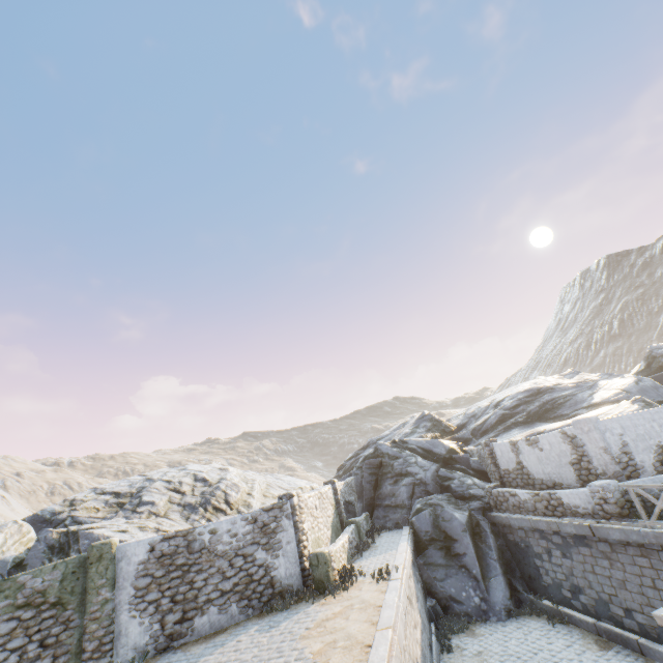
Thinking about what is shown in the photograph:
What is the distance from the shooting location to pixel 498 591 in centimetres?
1382

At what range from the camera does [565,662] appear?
33.2ft

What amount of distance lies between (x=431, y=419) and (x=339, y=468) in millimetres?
10653

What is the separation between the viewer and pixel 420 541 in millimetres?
16594

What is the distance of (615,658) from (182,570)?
1327 centimetres

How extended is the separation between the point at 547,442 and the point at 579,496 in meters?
2.48

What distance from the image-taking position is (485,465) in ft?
62.3

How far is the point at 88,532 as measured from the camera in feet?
40.5

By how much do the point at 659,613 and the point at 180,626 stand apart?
11.8 meters

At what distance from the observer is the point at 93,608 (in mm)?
9328

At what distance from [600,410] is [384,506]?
14.7m

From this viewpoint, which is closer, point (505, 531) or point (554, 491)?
point (554, 491)

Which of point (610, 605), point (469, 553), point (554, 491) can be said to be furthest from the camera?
point (469, 553)

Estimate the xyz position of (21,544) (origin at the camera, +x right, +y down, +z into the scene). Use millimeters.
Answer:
(-12226, 8389, 13062)

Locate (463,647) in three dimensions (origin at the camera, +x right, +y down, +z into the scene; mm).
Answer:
(4828, 11568, 12117)

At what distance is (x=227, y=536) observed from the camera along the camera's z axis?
11.3 metres

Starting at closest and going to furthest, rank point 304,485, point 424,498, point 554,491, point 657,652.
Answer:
point 657,652
point 554,491
point 424,498
point 304,485

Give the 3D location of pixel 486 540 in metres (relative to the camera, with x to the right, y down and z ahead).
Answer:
(7.16, 9.66, 15.34)

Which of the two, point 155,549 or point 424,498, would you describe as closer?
point 155,549

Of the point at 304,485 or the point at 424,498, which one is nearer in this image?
the point at 424,498

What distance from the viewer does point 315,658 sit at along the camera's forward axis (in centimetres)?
712

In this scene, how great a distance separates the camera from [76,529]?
1266cm

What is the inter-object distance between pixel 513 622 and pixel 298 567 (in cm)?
893
